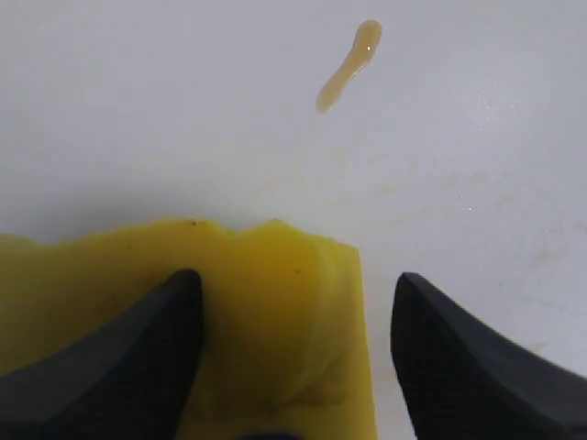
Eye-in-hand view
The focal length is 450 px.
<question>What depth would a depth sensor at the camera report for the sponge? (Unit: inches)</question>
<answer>4.7 in</answer>
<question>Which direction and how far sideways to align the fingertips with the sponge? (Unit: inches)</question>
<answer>left: 0.3 in</answer>
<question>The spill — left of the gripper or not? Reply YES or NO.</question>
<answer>NO</answer>
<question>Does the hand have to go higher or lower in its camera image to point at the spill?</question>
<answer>up</answer>
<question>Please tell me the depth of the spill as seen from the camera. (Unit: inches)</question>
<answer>7.4 in</answer>
